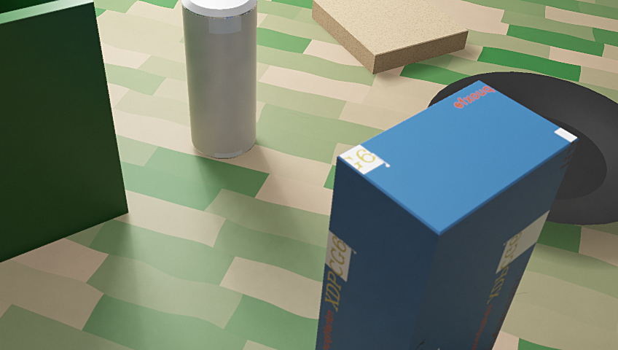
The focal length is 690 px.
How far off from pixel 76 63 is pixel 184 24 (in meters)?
0.101

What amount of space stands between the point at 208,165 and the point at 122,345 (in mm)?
173

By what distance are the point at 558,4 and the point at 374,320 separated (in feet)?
1.929

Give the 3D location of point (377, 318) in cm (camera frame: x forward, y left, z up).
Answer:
(32.7, -3.3, -6.8)

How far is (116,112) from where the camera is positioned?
59.1cm

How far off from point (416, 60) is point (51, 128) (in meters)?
0.375

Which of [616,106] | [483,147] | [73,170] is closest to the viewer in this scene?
[483,147]

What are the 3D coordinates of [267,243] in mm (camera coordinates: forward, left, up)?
(489, 29, -49)

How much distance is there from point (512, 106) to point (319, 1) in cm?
41.7

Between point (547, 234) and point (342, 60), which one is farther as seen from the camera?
point (342, 60)

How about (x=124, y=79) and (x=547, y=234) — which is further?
(x=124, y=79)

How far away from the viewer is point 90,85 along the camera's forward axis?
42.1 cm

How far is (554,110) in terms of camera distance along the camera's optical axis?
0.618 m

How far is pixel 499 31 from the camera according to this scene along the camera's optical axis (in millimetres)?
733

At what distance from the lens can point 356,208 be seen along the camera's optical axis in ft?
0.993

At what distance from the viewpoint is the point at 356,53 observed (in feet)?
2.206

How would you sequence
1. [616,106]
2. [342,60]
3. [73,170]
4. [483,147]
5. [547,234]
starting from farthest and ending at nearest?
[342,60] > [616,106] > [547,234] > [73,170] > [483,147]

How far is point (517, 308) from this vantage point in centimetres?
45.9

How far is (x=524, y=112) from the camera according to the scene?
329 millimetres

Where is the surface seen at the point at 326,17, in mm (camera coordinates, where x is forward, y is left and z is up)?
(703, -18, 162)

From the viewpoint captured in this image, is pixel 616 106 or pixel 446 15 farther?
pixel 446 15

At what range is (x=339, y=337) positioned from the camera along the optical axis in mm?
366

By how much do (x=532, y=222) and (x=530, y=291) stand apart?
0.489 feet
